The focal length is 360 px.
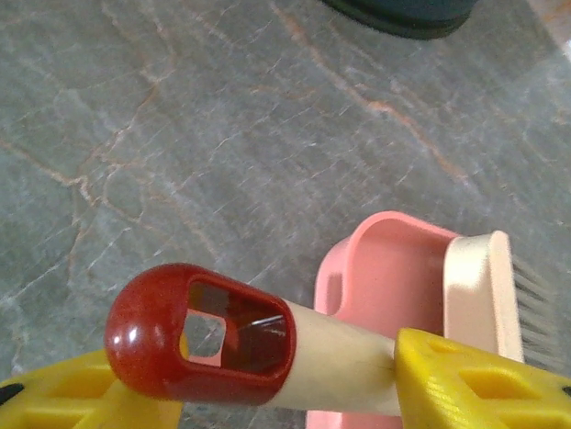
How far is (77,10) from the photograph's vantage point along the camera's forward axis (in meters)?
0.183

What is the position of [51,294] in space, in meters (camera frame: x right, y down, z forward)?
(-0.091, 0.031, 0.139)

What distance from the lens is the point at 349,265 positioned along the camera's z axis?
0.513ft

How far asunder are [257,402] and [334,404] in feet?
0.073

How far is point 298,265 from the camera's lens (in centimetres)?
18.0

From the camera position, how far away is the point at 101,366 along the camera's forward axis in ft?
0.237

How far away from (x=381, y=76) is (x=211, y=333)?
20.2 centimetres

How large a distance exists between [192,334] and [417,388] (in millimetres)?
101

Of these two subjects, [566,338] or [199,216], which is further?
[566,338]

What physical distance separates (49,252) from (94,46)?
4.17 inches

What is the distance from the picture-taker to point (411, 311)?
194mm

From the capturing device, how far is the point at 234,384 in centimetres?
6.3

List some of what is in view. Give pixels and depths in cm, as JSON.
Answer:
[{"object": "brush", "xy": [346, 353], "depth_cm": 8.2}]

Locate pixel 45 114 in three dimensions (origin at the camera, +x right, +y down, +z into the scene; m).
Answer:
(-0.108, -0.045, 0.161)

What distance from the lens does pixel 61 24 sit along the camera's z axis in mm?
177

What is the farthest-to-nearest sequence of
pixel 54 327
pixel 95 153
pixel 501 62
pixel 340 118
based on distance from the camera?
1. pixel 501 62
2. pixel 340 118
3. pixel 95 153
4. pixel 54 327

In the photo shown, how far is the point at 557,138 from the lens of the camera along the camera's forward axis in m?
0.307

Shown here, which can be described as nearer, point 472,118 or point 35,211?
point 35,211
